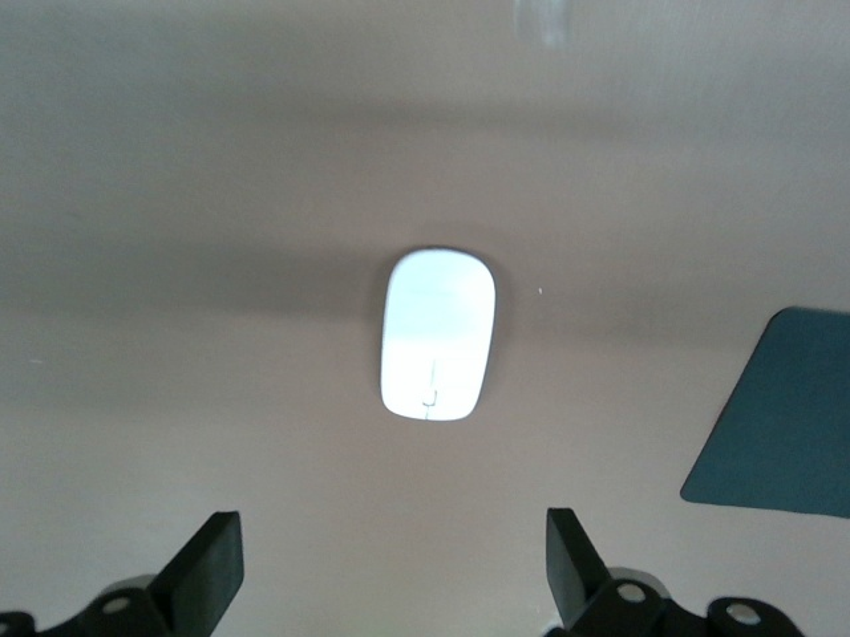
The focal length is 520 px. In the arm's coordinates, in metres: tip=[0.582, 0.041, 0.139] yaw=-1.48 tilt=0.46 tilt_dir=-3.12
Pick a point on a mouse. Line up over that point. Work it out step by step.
Mouse: at (440, 336)
Where the gripper would land: (415, 314)
Offset right in the image: about 0.013 m
Offset up in the image: about -0.012 m
Image right, in the arm's axes = (cos(yaw), sin(yaw)) = (cos(-1.48), sin(-1.48)) = (0.091, -0.996)
Image up, in the arm's axes = (-sin(yaw), cos(yaw)) = (0.996, 0.091)
Move = offset right * image right + offset up * image up = 0.013 * (0.091, -0.996) + (-0.012) * (0.996, 0.091) = (-0.011, -0.014) m
New position = tip + move = (0.582, 0.041) + (-0.011, -0.014) = (0.571, 0.027) m
Distance to move = sqrt((-0.011)^2 + (-0.014)^2) = 0.018 m
Lined up to begin with (within 0.02 m)? 0.018 < 0.02, so yes
